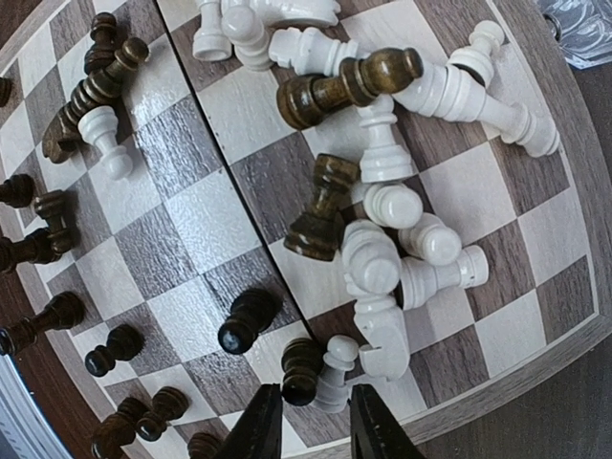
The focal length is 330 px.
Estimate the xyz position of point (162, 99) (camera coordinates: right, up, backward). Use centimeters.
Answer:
(-5.6, 4.8, -10.7)

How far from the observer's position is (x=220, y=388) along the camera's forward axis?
0.404 feet

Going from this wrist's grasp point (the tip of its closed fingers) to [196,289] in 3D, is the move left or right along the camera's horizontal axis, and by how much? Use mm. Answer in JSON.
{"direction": "left", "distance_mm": 45}

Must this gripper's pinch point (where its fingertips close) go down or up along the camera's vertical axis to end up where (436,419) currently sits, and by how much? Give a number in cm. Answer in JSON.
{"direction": "down", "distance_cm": 2.9}

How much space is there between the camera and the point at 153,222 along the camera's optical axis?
0.376 feet

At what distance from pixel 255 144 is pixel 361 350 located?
76 mm

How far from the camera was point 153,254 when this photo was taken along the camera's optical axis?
117 mm

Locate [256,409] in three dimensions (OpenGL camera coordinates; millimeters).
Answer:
(-14, -48, -76)

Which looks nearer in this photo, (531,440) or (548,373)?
(548,373)

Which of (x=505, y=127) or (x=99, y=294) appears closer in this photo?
(x=505, y=127)

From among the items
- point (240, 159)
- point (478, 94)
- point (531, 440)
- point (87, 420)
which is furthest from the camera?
point (87, 420)

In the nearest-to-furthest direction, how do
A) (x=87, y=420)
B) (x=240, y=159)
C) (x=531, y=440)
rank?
(x=240, y=159) → (x=531, y=440) → (x=87, y=420)

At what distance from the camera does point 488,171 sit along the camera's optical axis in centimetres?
10.3

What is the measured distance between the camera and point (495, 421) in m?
0.143

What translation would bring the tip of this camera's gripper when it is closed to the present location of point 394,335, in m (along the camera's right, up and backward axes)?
(0.024, 0.022, -0.001)

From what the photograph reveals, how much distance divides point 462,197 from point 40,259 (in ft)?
0.578

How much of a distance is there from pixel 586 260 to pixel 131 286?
19.3 cm

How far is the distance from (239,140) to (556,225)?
0.125 metres

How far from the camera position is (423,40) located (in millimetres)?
98

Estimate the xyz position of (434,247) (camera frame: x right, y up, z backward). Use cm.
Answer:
(3.3, -0.5, -8.2)

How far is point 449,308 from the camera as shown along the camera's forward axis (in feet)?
0.362

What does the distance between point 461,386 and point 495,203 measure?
0.076 m

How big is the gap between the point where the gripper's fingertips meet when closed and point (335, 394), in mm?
20

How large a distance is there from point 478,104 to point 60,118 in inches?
5.91

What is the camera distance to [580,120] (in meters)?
0.096

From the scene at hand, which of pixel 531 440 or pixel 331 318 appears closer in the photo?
pixel 331 318

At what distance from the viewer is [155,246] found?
116 millimetres
